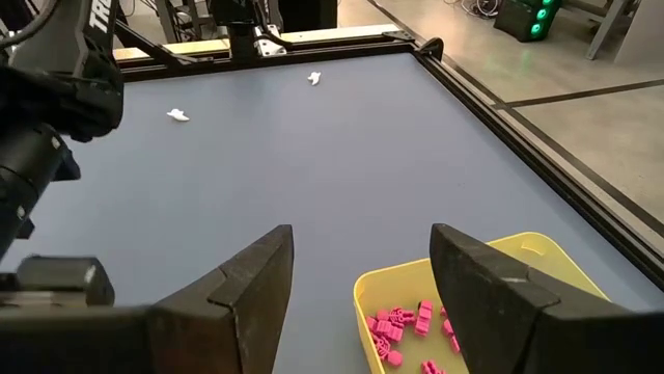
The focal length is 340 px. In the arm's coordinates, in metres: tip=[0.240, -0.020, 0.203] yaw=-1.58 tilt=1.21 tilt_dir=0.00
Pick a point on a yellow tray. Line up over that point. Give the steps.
Yellow tray: pixel (395, 286)
Going straight down, the gripper lands: below the image
Gap right in the image ≈ 0.041 m
Gap up in the image ≈ 0.091 m
Image right, in the arm's axes = (cos(yaw), sin(yaw)) = (cos(-1.58), sin(-1.58)) = (-0.009, -1.000)
Image up, in the arm's axes = (-sin(yaw), cos(yaw)) = (1.000, -0.009)
Move = gap right × image right + gap up × image up = 0.041 × (-0.009, -1.000) + 0.091 × (1.000, -0.009) = (0.091, -0.042) m
Goal = tip + move = (0.240, -0.020) + (0.091, -0.042) = (0.331, -0.062) m
Distance to move = √(0.091² + (-0.042)²) = 0.100 m
Lined up already (within 0.02 m)? 0.100 ≥ 0.02, so no
